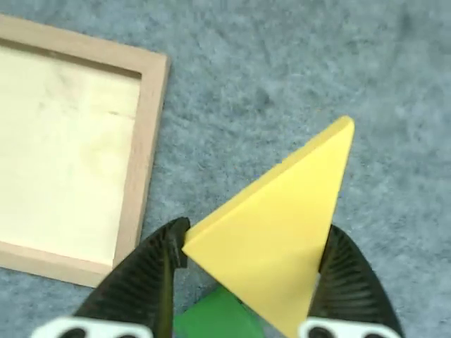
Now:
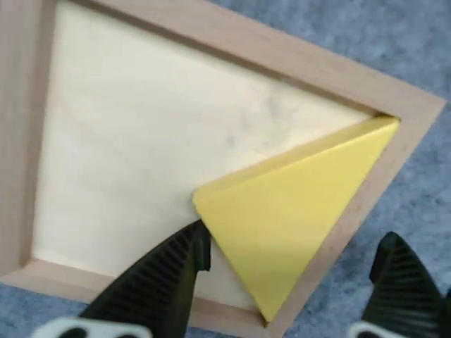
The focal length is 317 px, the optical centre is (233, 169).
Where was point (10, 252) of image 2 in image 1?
out of view
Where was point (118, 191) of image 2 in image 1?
out of view
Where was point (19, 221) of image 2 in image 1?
out of view
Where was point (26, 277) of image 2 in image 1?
out of view
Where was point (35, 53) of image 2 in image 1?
out of view
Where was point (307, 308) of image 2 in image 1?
hidden
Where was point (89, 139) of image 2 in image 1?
out of view
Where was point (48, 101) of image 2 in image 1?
out of view
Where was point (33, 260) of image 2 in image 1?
out of view
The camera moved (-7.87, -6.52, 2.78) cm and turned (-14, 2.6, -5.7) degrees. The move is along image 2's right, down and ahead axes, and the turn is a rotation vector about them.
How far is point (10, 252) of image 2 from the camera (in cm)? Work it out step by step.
Same point in image 1: out of view, so can't triangulate
Estimated depth ≈ 11.9 cm
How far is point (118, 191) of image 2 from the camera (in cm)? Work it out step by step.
Same point in image 1: out of view, so can't triangulate
Estimated depth ≈ 11.2 cm
